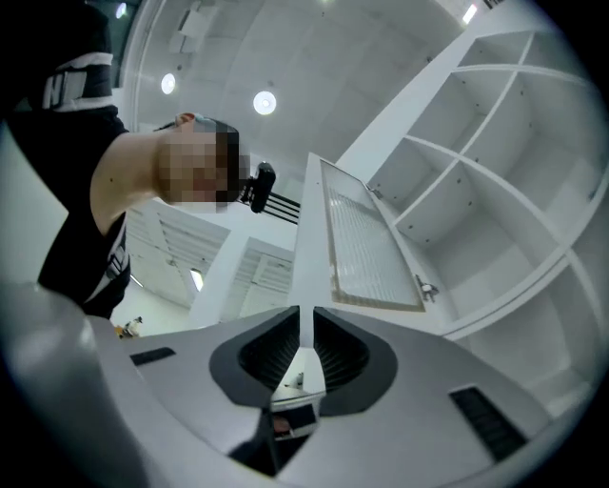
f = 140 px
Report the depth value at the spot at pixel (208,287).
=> 108.4 cm
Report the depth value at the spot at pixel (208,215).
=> 154.0 cm
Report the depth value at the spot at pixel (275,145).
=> 349.9 cm
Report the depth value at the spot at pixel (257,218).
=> 184.7 cm
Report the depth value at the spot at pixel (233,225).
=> 162.2 cm
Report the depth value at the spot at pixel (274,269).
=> 241.0 cm
